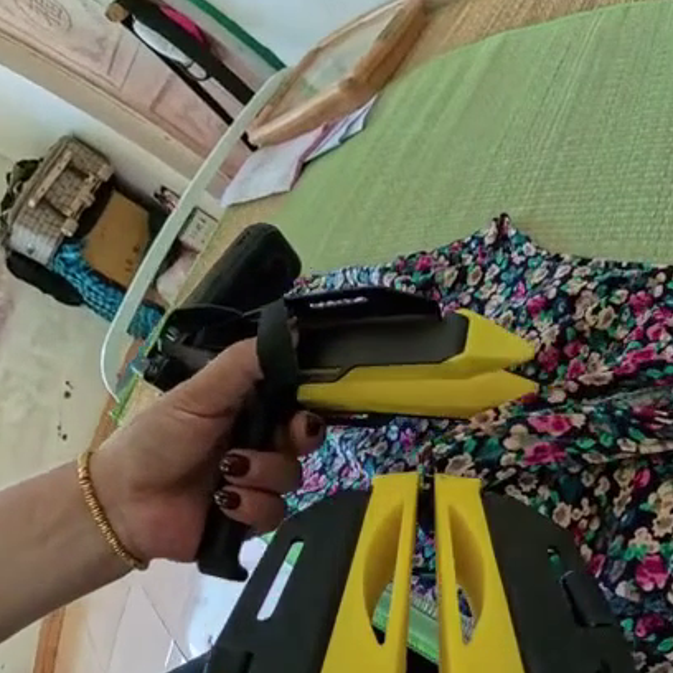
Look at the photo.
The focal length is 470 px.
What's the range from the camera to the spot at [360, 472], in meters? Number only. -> 0.264
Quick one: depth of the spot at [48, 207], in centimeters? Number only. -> 150.8
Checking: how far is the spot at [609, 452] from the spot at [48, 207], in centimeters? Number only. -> 182.6
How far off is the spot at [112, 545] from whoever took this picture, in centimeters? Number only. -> 17.2
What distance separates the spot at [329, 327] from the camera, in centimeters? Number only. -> 18.5
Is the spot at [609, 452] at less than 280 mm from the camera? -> yes
